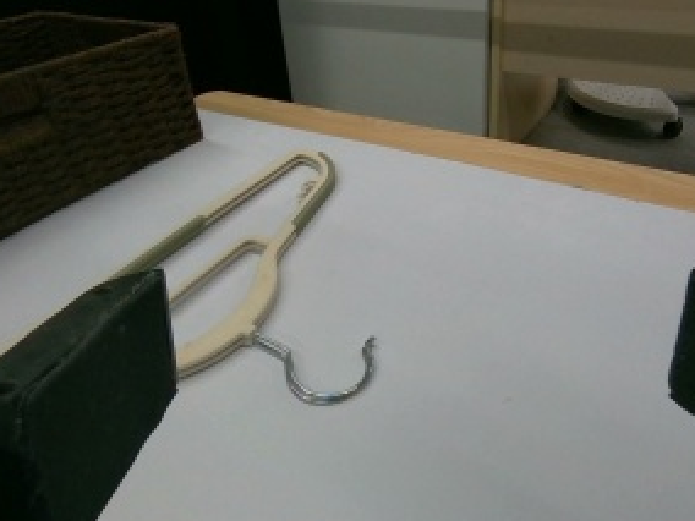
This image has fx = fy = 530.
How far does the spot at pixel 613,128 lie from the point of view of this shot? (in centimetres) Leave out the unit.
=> 178.5
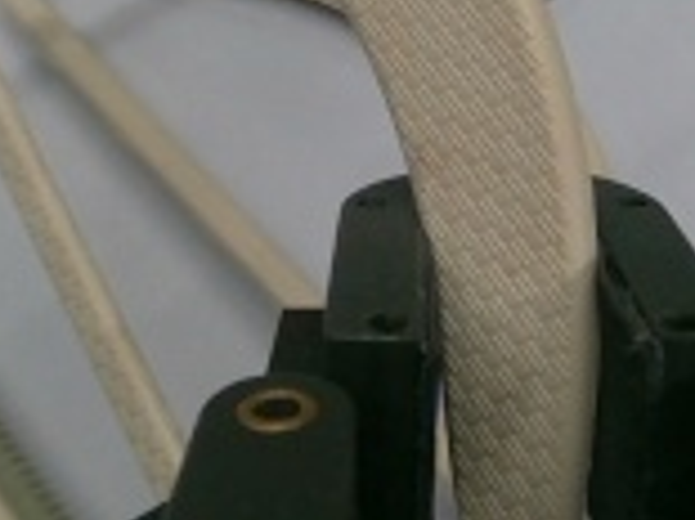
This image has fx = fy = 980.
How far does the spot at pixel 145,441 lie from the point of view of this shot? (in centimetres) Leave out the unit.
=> 15.1
